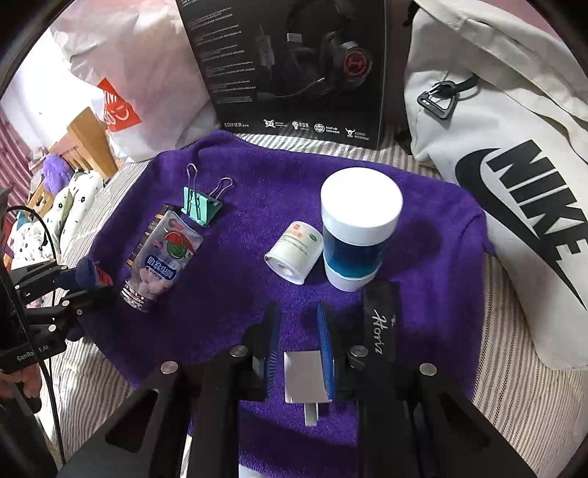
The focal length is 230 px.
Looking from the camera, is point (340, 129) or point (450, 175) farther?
point (340, 129)

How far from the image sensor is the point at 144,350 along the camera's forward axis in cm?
13.7

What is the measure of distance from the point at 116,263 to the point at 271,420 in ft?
0.68

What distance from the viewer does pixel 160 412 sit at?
0.139 ft

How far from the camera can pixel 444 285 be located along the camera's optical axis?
0.13 m

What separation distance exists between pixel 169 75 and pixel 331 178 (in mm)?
250

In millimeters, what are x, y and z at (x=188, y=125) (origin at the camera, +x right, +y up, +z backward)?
(-148, 167, -244)

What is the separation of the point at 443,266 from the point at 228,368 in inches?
5.63

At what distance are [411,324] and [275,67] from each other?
0.814 ft

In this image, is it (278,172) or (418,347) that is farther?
(278,172)

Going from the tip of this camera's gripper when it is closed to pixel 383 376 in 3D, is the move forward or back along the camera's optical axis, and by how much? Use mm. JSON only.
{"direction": "back", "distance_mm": 68}

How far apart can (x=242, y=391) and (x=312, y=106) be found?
0.24m

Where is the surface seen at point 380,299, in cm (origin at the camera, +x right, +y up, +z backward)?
(4.9, -3.0, -12.7)

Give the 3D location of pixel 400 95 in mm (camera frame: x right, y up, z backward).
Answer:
(103, 155, -171)

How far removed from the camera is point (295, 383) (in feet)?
0.32

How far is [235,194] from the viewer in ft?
0.65

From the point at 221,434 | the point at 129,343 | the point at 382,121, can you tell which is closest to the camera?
the point at 221,434

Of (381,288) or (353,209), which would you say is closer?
(353,209)

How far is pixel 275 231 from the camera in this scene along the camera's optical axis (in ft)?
0.57

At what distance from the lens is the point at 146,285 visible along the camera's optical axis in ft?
0.46

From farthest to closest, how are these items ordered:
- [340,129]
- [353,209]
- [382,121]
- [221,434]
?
[340,129] → [382,121] → [353,209] → [221,434]

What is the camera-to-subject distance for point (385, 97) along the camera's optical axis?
165 millimetres

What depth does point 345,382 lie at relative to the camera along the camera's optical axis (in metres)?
0.06

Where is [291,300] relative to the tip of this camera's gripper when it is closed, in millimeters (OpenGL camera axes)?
(-6, 3, -17)

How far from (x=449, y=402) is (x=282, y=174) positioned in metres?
0.19

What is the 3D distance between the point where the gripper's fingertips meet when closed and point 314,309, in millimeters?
15

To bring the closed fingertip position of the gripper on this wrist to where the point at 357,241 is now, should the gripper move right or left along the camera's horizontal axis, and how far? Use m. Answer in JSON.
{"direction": "right", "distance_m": 0.023}
